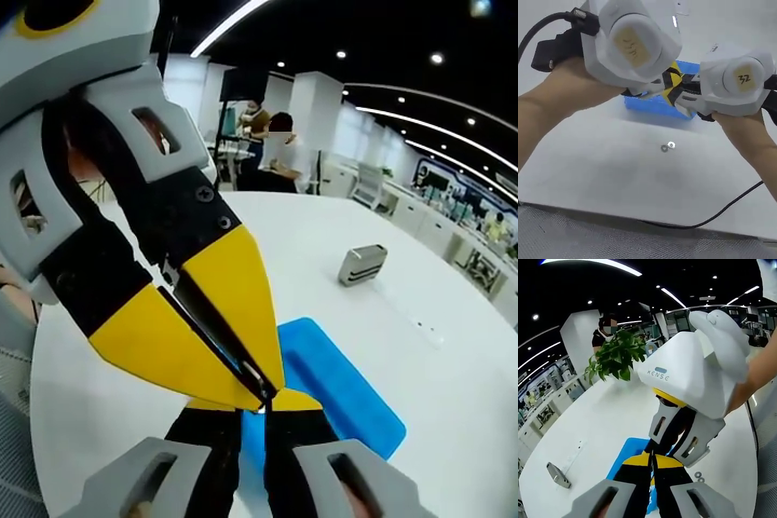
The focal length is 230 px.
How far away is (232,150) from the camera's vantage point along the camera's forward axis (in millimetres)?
2010

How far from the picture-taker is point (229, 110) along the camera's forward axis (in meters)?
1.517

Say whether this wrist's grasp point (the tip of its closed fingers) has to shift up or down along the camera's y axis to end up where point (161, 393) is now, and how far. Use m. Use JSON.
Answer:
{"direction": "down", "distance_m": 0.062}

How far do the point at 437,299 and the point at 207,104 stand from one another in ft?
14.476

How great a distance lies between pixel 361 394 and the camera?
0.581ft

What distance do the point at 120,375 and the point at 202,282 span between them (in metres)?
0.215

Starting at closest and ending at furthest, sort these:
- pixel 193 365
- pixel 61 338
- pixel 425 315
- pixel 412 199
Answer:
pixel 193 365, pixel 61 338, pixel 425 315, pixel 412 199

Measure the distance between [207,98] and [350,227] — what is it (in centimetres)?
409.1

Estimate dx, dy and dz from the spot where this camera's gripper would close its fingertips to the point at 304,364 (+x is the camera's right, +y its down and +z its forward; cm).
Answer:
(5.2, 5.0, 11.9)

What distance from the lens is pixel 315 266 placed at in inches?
17.56

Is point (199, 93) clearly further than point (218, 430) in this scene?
Yes

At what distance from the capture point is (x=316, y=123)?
3.131 meters

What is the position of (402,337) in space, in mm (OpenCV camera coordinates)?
(244, 127, 312)

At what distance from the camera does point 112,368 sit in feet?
0.619

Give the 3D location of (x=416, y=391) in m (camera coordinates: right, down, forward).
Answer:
(0.224, 0.179, 0.222)

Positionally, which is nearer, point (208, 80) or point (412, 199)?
point (412, 199)

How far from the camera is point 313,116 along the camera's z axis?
9.951 feet

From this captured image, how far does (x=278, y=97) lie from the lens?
367.2 centimetres

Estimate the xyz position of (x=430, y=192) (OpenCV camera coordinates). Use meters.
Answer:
(3.548, -1.443, 3.624)

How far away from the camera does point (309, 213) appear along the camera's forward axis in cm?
71.9

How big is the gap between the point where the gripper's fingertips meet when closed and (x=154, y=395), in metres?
0.135

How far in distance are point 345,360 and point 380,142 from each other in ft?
19.261

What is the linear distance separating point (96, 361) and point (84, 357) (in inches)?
0.71

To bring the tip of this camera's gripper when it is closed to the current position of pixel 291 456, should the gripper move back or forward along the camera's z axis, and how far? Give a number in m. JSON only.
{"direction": "back", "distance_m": 0.073}

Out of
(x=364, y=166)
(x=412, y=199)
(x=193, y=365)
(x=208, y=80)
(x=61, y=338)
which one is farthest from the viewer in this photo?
(x=208, y=80)

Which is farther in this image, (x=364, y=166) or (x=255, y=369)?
(x=364, y=166)

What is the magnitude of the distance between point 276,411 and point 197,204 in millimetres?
80
